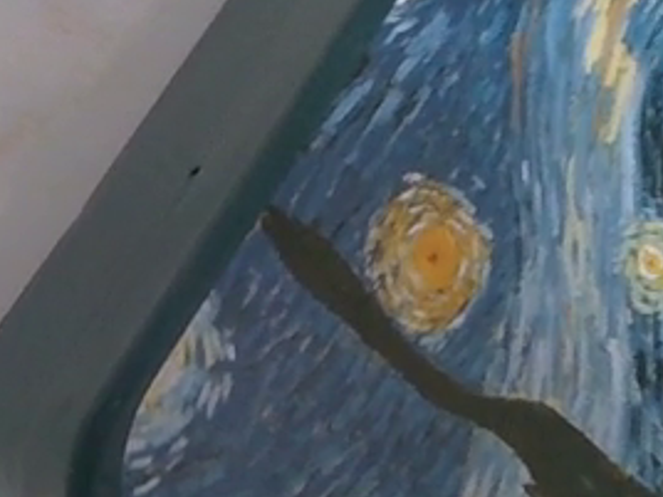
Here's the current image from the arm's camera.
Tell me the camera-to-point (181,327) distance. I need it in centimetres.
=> 7.1 cm
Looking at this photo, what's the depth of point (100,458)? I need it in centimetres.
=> 6.7 cm
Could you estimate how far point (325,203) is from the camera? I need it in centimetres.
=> 7.9 cm
